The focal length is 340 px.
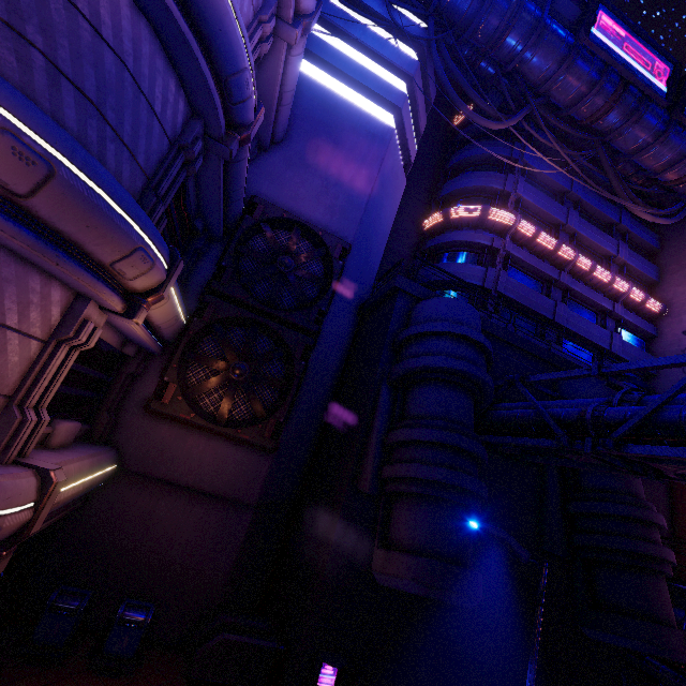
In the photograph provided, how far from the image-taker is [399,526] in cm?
849

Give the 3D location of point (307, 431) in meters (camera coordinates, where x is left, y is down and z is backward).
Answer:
(1.45, 3.57, -13.84)

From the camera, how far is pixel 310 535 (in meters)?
11.4

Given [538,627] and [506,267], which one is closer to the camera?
[538,627]

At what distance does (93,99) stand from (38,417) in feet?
18.2

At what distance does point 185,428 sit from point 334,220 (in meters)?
10.0

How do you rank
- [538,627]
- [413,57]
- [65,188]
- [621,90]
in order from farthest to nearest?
[621,90]
[413,57]
[538,627]
[65,188]

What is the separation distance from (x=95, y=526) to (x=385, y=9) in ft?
87.1

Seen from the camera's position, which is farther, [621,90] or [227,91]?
[621,90]

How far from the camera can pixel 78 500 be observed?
9383 mm

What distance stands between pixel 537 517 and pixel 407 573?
746cm

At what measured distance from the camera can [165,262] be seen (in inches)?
274

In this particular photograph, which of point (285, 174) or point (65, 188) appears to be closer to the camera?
point (65, 188)

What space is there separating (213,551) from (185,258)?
9.60 metres

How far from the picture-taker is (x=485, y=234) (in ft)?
72.2

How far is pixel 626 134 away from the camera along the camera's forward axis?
2181 cm

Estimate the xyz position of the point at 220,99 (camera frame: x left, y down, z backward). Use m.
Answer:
(2.72, -5.40, -7.60)

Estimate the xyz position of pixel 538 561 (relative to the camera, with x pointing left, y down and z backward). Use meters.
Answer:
(-6.78, 7.56, -11.89)

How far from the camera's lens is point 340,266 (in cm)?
1329

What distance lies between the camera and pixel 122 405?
1079 centimetres

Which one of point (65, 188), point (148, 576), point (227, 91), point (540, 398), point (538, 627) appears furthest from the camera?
point (540, 398)

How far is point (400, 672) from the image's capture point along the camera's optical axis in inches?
369

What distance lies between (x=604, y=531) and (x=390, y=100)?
20.1 m
